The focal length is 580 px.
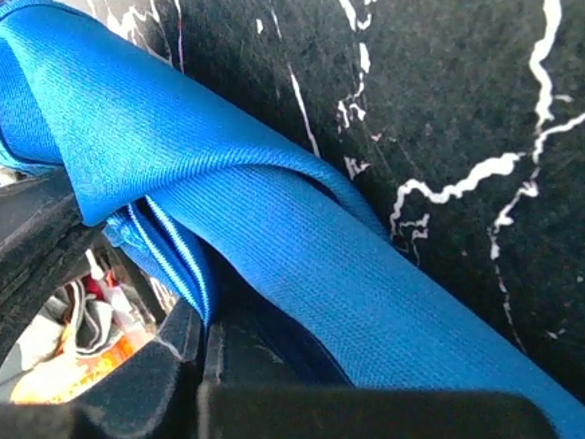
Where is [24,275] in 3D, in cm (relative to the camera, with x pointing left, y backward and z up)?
(5.8, -12.1, -1.2)

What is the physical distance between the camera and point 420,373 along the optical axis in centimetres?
7.1

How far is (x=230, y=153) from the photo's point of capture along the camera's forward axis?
9.2 cm

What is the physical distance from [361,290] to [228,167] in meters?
0.03

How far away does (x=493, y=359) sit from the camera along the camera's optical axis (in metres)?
0.07

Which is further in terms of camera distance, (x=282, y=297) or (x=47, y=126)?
(x=47, y=126)

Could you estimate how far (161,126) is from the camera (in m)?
0.10

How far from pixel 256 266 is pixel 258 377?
0.66 inches

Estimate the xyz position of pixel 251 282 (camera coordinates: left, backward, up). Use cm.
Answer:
(0.7, -9.0, -1.0)

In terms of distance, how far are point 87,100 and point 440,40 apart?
0.225 feet

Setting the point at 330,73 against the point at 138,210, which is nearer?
the point at 330,73

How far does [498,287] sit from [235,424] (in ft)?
0.19

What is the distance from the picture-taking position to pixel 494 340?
0.245ft

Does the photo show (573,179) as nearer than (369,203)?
Yes

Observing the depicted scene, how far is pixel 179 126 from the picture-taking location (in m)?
0.10

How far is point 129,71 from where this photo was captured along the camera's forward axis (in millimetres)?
109

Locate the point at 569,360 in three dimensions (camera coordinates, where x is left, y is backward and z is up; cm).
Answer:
(-3.5, -7.6, -1.8)

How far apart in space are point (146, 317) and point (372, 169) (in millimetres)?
295

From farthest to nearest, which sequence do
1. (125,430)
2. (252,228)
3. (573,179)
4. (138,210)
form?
(138,210)
(252,228)
(573,179)
(125,430)

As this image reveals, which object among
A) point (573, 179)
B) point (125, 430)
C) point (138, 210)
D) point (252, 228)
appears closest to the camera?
point (125, 430)

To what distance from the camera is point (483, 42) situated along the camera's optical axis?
0.212 ft

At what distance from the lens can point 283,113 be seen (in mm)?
108

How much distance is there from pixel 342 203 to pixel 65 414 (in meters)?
0.07
